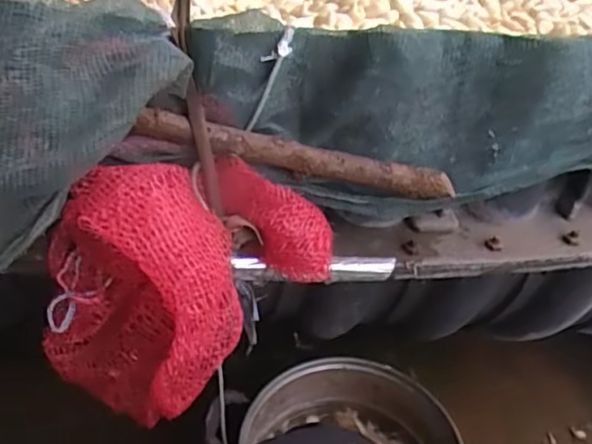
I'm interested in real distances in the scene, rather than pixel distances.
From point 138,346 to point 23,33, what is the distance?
0.238m

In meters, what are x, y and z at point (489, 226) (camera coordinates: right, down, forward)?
(0.186, 0.004, 0.563)

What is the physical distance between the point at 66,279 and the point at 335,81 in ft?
0.877

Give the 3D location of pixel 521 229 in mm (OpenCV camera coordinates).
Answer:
(217, 7, 565)

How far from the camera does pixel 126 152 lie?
18.09 inches

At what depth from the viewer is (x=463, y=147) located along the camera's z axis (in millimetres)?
519

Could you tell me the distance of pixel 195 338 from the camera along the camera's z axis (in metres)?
0.427

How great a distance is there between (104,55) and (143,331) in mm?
208

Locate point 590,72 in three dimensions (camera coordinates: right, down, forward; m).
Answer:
(0.250, -0.127, 0.497)

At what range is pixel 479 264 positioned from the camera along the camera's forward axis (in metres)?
0.534

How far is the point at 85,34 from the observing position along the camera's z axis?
0.405 m

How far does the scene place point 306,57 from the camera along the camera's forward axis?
48.6 centimetres

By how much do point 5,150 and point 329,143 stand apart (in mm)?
251

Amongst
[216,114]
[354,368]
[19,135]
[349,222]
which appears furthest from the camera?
[354,368]

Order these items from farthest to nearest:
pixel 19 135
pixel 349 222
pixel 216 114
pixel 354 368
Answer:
pixel 354 368 → pixel 349 222 → pixel 216 114 → pixel 19 135

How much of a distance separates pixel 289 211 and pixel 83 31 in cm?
19.9

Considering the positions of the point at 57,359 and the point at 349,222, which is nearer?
the point at 57,359

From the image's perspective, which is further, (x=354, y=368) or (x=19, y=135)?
(x=354, y=368)

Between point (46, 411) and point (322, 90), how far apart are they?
0.726 m

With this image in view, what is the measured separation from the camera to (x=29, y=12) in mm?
409

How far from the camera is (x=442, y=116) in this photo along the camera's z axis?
508 millimetres

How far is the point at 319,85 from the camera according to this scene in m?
0.493
